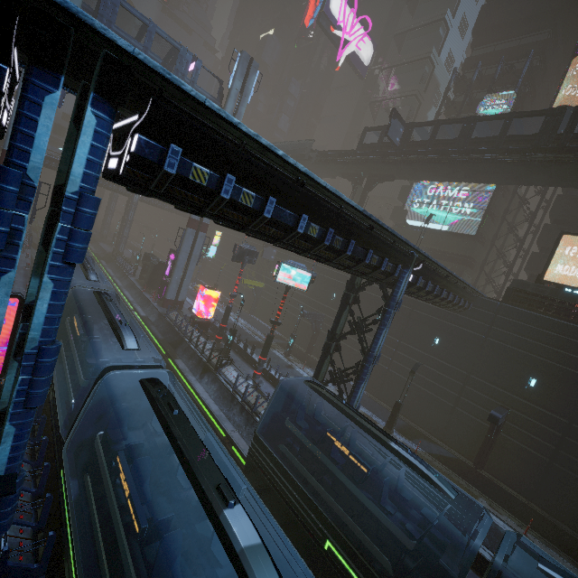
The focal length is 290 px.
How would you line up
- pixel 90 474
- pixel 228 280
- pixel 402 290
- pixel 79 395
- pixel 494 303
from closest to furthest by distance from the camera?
pixel 90 474
pixel 79 395
pixel 402 290
pixel 494 303
pixel 228 280

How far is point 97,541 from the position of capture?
6398 millimetres

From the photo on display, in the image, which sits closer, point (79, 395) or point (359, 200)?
point (79, 395)

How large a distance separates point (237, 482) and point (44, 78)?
8536 millimetres

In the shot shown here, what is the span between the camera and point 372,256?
11.9 m

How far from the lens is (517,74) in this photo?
105 feet

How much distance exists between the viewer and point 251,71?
29312 millimetres

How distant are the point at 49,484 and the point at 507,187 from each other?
46.2 metres

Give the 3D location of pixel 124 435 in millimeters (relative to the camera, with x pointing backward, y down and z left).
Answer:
(-8047, 4086, 4589)

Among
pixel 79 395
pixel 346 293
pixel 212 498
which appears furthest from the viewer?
pixel 346 293

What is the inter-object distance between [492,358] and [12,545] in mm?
26790

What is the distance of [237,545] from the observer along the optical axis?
15.5ft

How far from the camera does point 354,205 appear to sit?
9070 mm

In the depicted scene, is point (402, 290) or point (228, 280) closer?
point (402, 290)

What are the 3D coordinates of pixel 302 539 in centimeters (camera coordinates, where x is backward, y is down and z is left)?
(-1035, 898, -47)

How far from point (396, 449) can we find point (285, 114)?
243 feet

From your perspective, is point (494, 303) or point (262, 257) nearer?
point (494, 303)

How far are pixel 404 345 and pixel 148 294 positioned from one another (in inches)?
1125

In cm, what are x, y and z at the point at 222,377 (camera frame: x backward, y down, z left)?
(-2077, 633, 477)

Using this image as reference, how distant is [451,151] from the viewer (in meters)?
26.8

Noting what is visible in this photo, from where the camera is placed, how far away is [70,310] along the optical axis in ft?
48.0

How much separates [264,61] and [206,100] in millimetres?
85825

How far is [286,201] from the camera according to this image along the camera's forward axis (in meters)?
8.32
